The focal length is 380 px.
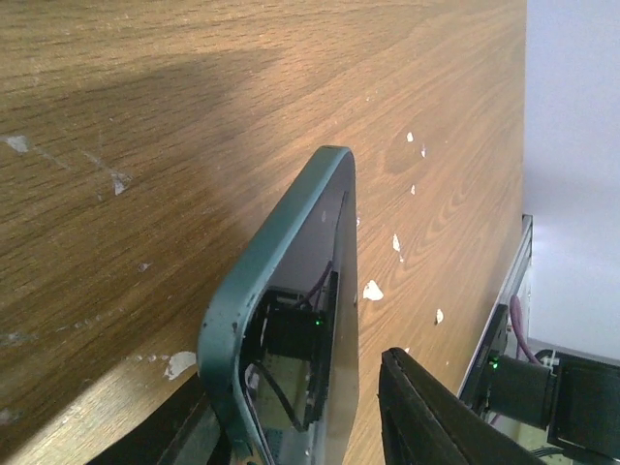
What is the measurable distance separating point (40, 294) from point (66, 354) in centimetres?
1.6

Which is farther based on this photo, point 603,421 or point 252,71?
point 603,421

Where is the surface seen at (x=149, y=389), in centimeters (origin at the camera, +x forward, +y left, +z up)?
(10.4, 4.4, -4.2)

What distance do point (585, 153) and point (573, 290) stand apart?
9.77 inches

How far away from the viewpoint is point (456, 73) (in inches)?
10.59

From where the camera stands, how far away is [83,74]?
8.3cm

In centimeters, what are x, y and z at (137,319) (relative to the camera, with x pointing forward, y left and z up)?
(9.9, 4.5, -2.2)

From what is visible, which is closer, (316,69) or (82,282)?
(82,282)

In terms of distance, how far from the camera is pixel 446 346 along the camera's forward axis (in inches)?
12.56

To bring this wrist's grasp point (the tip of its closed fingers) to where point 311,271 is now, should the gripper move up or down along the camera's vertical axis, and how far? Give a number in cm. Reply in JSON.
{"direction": "up", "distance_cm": 2.7}

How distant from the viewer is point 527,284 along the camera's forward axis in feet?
2.10

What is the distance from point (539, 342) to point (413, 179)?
68.7cm

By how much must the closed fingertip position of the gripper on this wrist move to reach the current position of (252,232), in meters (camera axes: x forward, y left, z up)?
(0.034, 0.020, 0.035)

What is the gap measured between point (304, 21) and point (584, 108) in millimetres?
514

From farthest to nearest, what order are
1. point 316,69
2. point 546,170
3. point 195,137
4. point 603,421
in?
point 546,170 > point 603,421 > point 316,69 > point 195,137

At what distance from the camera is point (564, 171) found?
54.6cm

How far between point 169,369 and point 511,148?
0.46m

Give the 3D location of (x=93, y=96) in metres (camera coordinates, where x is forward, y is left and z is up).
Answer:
(0.085, 0.049, 0.032)

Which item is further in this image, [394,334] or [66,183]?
[394,334]

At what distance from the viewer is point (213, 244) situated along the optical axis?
11.6 cm

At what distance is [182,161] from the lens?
0.10 m

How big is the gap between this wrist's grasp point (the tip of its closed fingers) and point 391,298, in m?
0.14

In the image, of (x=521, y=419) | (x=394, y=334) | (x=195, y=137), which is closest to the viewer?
(x=195, y=137)

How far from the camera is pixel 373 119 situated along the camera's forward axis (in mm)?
184

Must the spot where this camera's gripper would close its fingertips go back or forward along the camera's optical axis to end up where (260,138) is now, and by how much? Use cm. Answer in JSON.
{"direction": "forward", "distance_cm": 3.2}

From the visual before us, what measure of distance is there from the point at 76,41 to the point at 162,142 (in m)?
0.03

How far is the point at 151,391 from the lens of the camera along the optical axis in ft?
0.34
